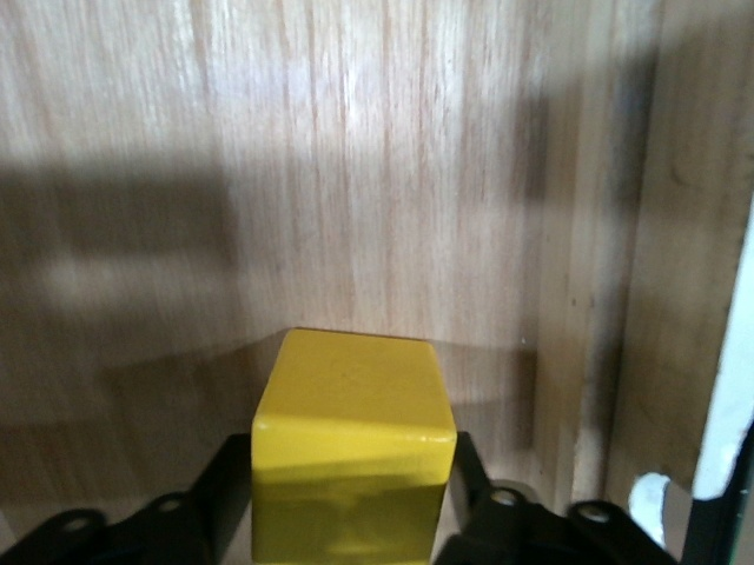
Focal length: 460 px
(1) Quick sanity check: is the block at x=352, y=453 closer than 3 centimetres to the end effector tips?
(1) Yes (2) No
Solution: 2
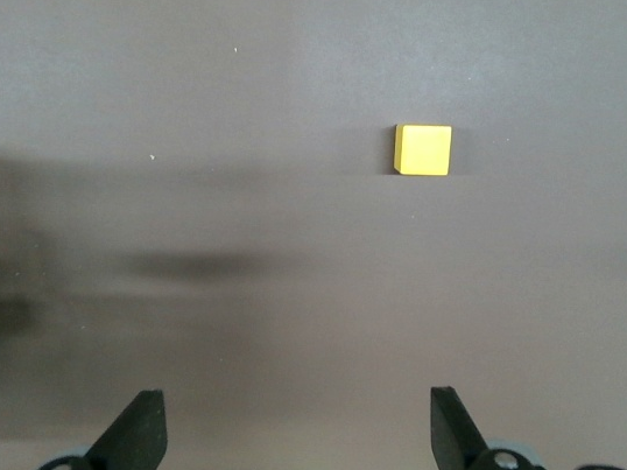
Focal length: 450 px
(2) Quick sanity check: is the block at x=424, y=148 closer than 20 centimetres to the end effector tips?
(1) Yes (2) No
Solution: 2
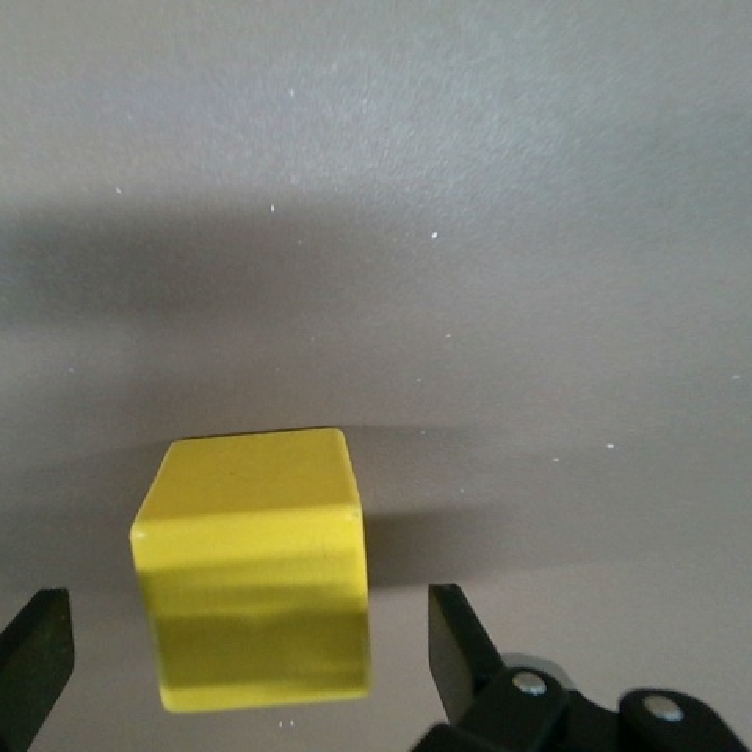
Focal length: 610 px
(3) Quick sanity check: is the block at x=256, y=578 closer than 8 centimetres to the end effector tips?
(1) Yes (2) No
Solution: 1
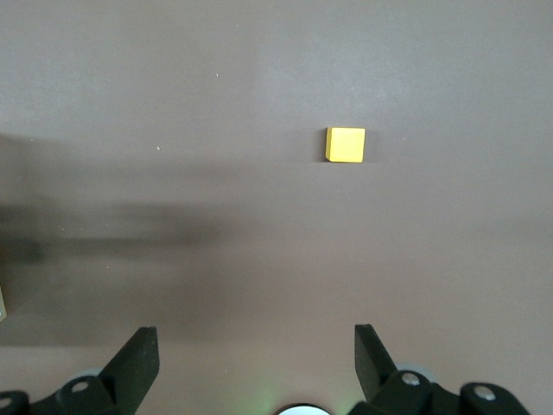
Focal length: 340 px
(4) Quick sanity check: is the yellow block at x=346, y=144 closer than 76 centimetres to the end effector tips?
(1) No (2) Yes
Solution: 2
